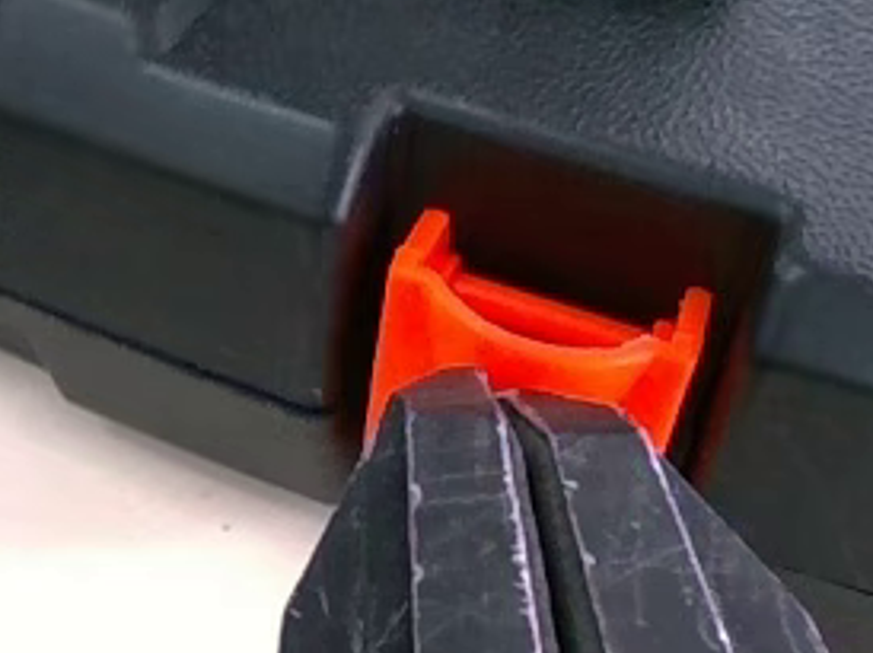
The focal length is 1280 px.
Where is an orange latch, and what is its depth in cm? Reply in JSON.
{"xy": [447, 316], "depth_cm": 11.2}
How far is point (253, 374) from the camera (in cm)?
13.4
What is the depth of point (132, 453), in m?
0.169
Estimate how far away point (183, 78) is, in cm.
11.8
